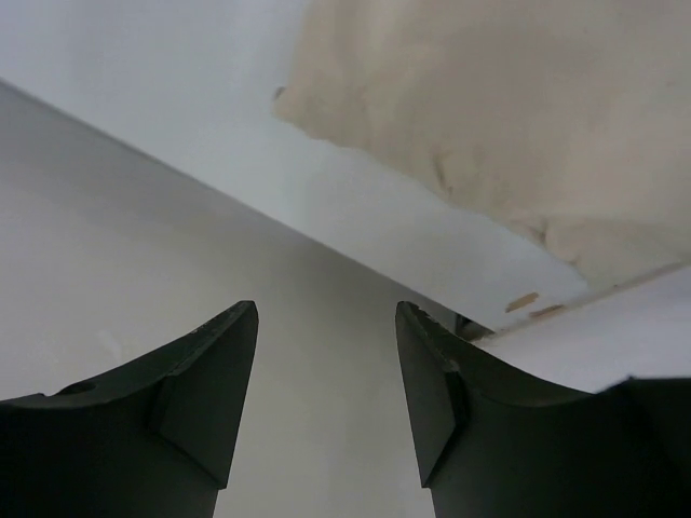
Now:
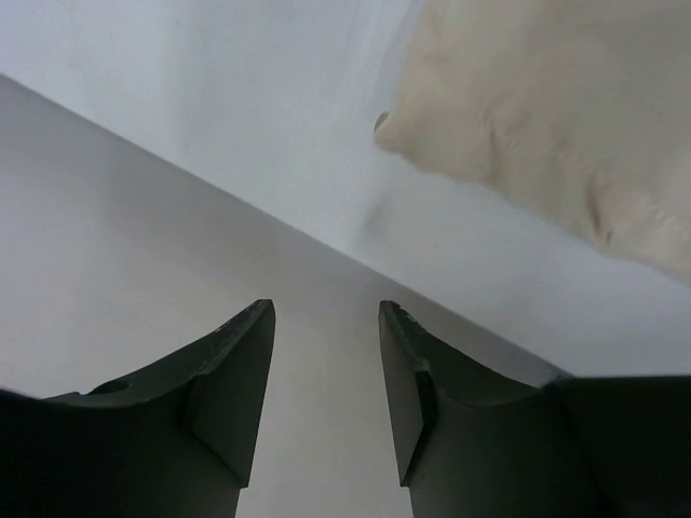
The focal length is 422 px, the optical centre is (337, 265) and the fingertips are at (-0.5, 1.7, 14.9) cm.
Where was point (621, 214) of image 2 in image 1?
[456, 173]
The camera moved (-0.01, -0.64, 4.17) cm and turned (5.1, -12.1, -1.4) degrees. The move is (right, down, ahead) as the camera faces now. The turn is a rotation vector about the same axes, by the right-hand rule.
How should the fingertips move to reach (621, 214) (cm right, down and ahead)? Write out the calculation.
In image 1: (456, 173)
Lens distortion: small
Corrected for the turn = (456, 173) rotated by (-5.1, 12.1, 1.4) degrees = (559, 210)
Parallax in x = 559 - 621 = -62 px
Pixels from centre = 559 - 337 = 222 px
Depth = (focal length · move right - pixels from centre · move ahead) / parallax = (422 · (-0.01) - 222 · 4.17) / (-62) = (-4.22 - 925.74) / (-62) = -929.96 / (-62) = 15.0 cm
Right of the camera = (x - centre x) · depth / focal length = (621 - 337) · 15.0 / 422 = 10.1 cm
Down from the camera = (y - centre y) · depth / focal length = (214 - 265) · 15.0 / 422 = -1.8 cm
From the fingertips = (right, down, depth) - fingertips = (10.1, -1.8, 15.0) - (-0.5, 1.7, 14.9) = (10.6, -3.5, 0.1) cm
Is that point where the fingertips would close? no
